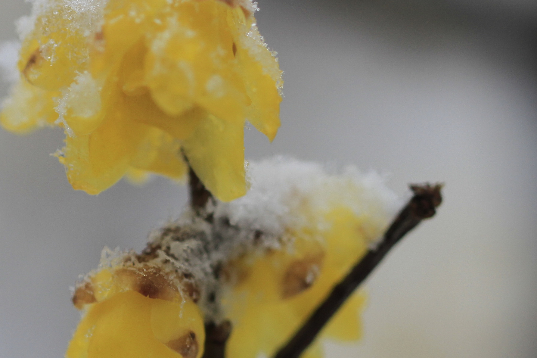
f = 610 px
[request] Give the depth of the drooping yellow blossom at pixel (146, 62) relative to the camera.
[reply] Roughly 4.2 centimetres.
